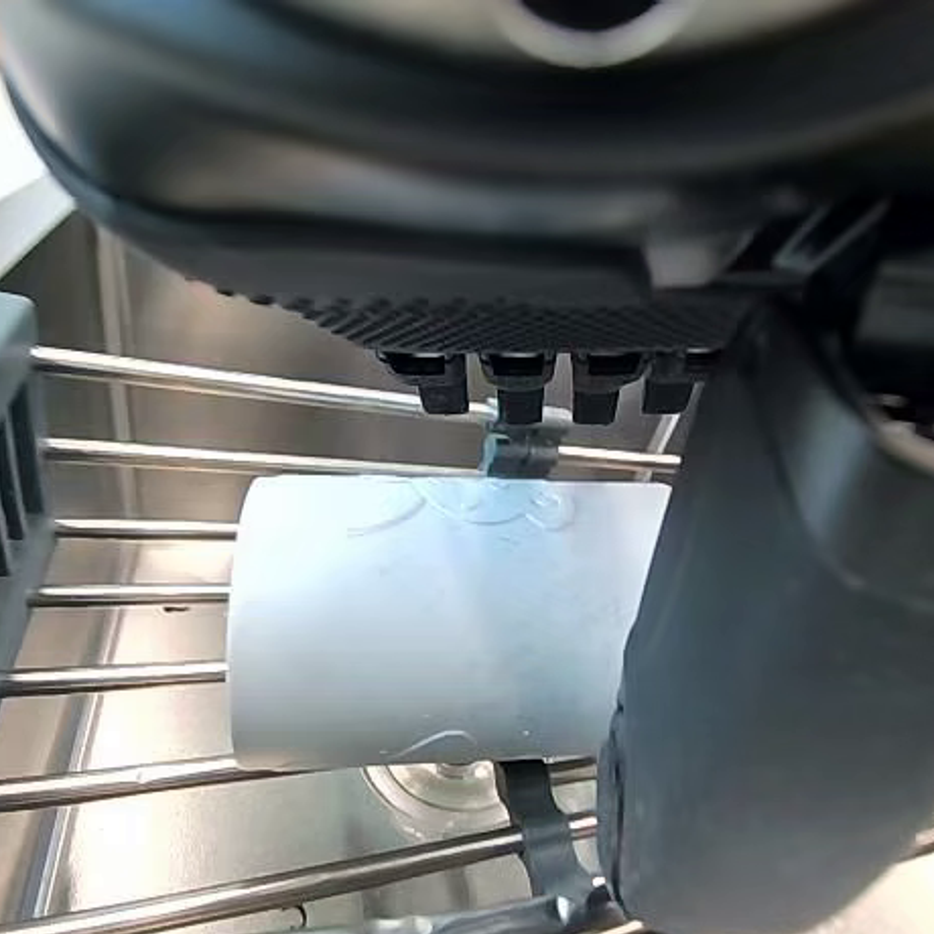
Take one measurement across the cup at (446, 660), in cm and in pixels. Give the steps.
True span ≈ 6.8 cm
Opposite edges: (445, 762), (448, 478)
Span in the image = √((448 - 445)² + (762 - 478)²) = 284 px
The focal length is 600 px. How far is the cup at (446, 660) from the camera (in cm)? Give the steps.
Depth = focal length · true span / span in the image = 600 · 6.8 / 284 = 14.4 cm
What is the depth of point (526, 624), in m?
0.14
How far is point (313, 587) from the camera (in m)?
0.13
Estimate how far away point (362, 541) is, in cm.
13.9
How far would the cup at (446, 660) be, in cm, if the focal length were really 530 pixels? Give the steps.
Depth = focal length · true span / span in the image = 530 · 6.8 / 284 = 12.7 cm
